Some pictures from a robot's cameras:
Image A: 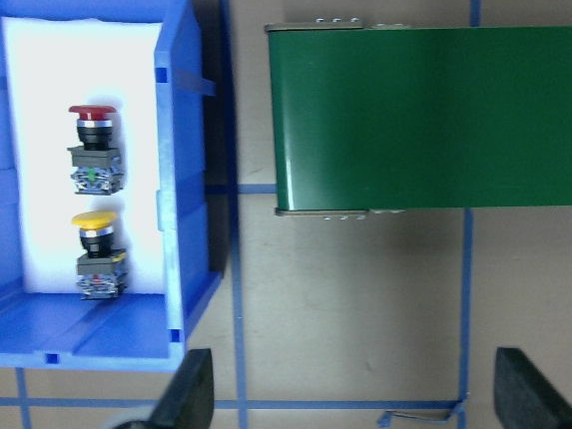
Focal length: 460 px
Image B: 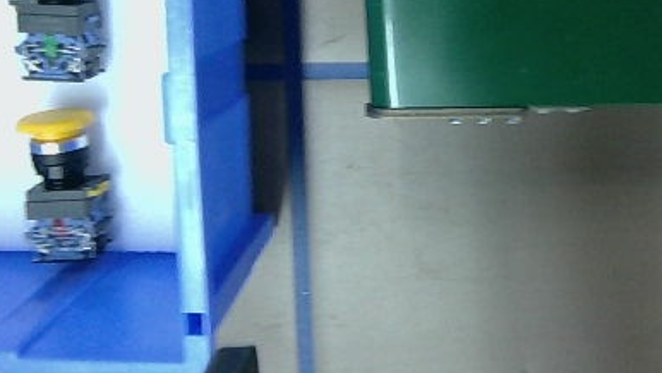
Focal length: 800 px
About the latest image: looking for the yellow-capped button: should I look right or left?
Left.
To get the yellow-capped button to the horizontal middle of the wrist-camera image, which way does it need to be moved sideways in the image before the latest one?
Right.
